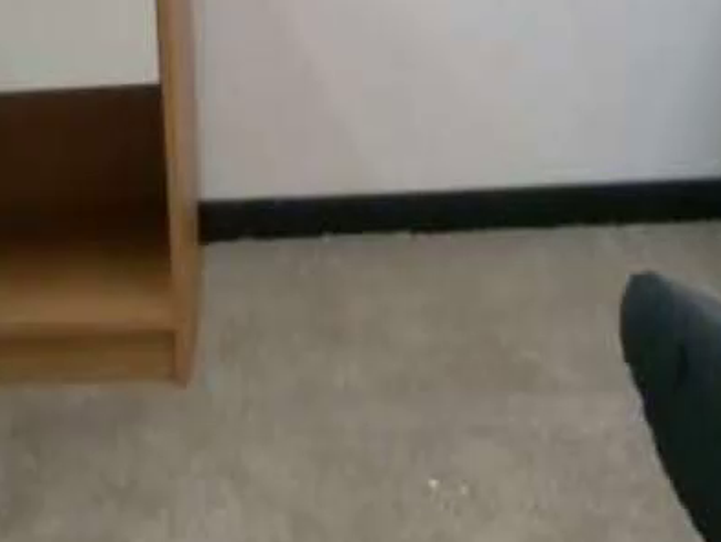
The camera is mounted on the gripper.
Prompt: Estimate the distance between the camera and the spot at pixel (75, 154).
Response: About 1.22 m

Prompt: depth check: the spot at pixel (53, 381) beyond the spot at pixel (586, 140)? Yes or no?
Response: No

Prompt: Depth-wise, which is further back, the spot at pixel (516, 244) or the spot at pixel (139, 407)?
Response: The spot at pixel (516, 244)

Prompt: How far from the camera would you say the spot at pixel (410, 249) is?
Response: About 1.30 m

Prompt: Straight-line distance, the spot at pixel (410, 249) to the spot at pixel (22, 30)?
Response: About 0.61 m

